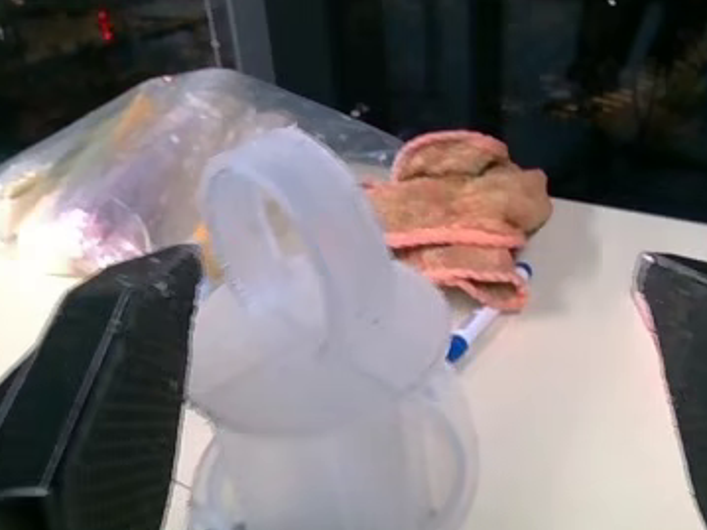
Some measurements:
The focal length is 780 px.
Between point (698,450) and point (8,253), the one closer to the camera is point (698,450).
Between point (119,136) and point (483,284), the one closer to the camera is point (483,284).
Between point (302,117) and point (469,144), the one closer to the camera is point (469,144).
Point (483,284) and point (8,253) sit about 387mm from each other.
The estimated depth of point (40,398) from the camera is 65mm.
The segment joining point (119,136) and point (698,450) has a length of 675mm.
